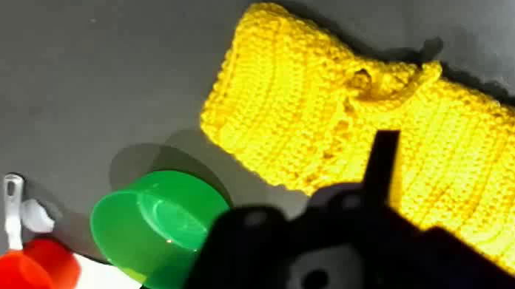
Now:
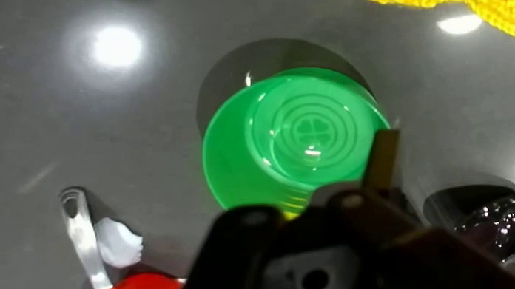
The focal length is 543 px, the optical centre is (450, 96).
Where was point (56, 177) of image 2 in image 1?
[4, 165]
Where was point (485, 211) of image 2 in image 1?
out of view
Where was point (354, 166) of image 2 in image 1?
hidden
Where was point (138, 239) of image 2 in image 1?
[51, 222]
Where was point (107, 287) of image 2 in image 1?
[20, 244]
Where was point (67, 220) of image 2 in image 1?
[5, 194]
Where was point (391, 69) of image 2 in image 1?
[250, 196]
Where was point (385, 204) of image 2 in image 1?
on the gripper
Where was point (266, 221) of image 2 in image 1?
on the gripper
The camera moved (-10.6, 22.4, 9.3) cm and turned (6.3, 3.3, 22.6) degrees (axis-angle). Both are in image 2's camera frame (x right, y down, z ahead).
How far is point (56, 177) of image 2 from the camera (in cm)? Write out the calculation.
Match in image 1: (4, 165)
Lens distortion: small
Without the rotation = (4, 165) rotated by (-6.3, -3.3, -22.6) degrees = (10, 420)
Disparity in y = 420 - 177 = 243 px
Pixels from centre = 420 - 96 = 324 px
Depth = (focal length × move down - pixels from centre × move ahead) / disparity = (543 × 22.4 - 324 × 9.3) / 243 = (12163.2 - 3013.2) / 243 = 9150 / 243 = 37.7 cm
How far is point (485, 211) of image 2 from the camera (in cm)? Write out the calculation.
Match in image 1: out of view, so can't triangulate
Depth ≈ 38.6 cm
